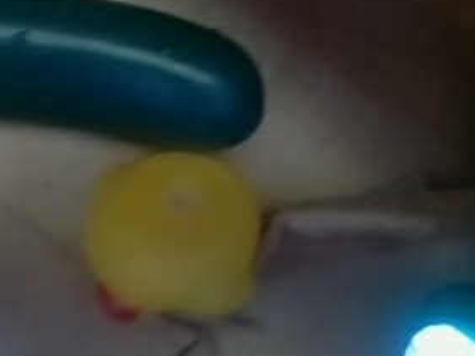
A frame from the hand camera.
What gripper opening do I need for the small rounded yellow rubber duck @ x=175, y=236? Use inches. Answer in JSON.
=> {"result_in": 1.2}
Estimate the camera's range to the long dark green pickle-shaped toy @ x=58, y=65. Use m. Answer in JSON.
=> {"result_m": 0.092}
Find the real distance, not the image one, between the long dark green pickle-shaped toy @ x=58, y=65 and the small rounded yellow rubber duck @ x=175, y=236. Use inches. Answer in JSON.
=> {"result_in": 1.4}
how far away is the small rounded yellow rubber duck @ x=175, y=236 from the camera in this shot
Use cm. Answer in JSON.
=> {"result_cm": 9.5}
